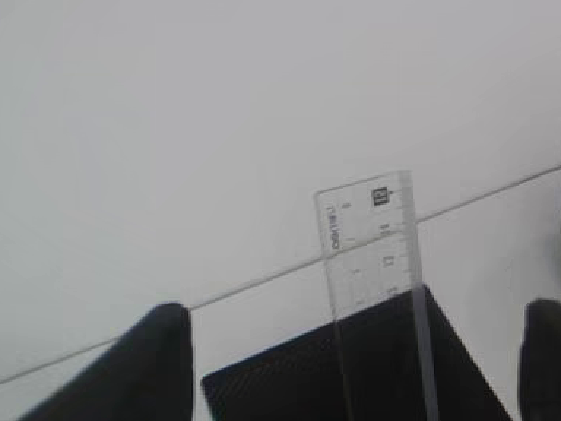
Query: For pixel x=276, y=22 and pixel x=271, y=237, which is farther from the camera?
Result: Pixel x=276, y=22
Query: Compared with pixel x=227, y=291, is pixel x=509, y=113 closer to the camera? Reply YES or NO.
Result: NO
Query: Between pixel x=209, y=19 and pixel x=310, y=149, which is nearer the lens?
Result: Pixel x=310, y=149
